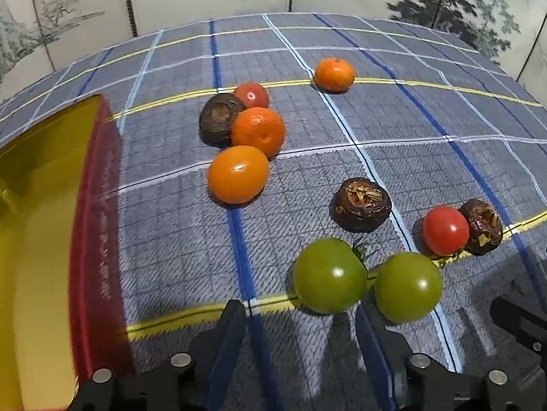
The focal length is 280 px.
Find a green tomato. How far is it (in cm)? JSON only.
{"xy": [329, 276], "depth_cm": 12.1}
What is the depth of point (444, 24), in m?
0.655
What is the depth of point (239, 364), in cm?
12.4
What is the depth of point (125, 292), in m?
0.138
